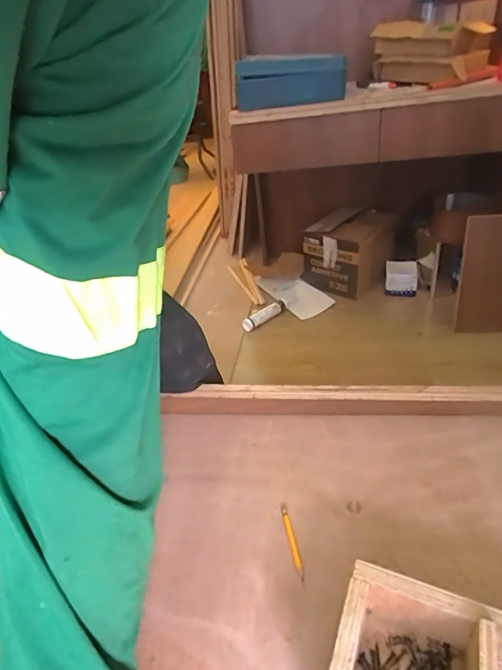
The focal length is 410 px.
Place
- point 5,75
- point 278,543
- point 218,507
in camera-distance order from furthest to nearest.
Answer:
point 218,507, point 278,543, point 5,75

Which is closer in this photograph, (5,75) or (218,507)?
(5,75)

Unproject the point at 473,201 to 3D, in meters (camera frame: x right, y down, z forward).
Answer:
(0.742, -0.443, 1.370)

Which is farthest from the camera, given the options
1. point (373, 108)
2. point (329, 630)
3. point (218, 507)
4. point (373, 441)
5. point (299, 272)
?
point (299, 272)

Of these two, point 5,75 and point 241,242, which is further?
point 241,242

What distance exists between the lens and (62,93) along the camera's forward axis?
179 millimetres

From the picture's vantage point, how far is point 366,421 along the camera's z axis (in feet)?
2.287

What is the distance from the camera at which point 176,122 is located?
0.214 metres

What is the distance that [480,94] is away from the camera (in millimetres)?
1061

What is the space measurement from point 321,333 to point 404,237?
60.2 cm

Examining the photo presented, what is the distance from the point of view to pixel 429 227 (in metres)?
1.597

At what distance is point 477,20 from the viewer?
52.66 inches

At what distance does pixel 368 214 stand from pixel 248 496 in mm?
1454

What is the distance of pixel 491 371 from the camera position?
4.038 ft

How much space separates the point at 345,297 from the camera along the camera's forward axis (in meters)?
1.677

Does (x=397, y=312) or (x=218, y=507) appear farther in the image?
(x=397, y=312)

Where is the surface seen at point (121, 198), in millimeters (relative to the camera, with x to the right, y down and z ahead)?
(-66, -69, 209)

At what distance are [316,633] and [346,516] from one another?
147mm

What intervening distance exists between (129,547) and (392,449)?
47.8 cm

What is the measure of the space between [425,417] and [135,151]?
0.657m

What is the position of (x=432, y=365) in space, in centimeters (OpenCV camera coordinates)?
(58.0, 9.9, 131.0)

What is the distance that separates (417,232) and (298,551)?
1479mm

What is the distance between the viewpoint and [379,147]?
1.248m
